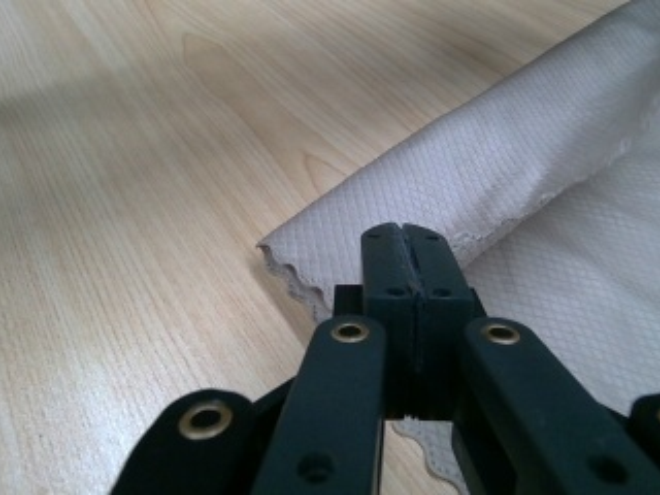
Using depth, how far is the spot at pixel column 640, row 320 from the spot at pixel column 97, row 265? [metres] 0.185 m
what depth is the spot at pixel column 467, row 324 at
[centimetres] 7.3 cm
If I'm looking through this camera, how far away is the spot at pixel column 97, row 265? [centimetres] 16.6 cm
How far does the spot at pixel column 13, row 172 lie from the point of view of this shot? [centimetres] 19.8 cm
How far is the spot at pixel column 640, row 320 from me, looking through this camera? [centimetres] 13.7 cm
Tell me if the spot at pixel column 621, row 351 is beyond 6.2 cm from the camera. Yes
